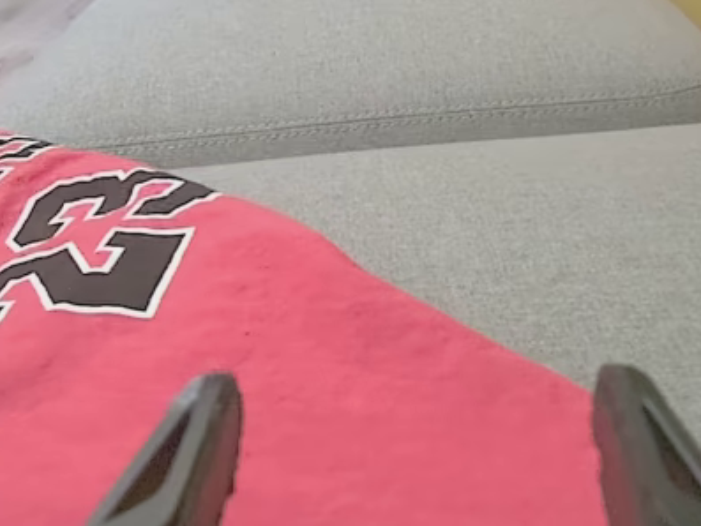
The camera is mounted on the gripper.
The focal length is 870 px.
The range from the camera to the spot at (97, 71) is 63.8cm.
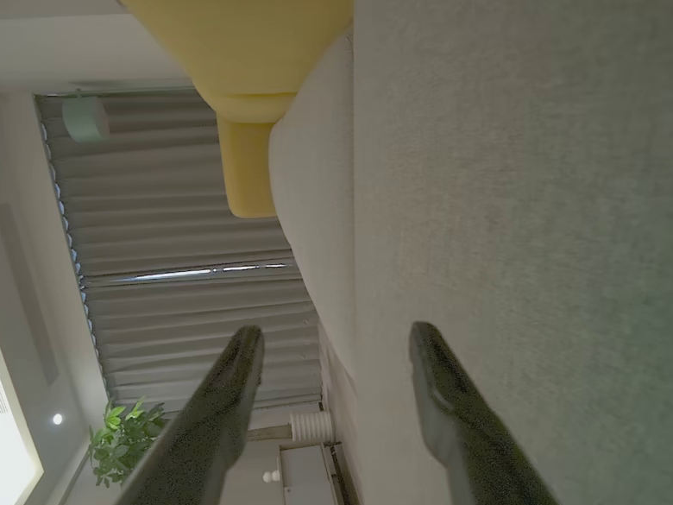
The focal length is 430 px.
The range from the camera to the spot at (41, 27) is 165.5cm.
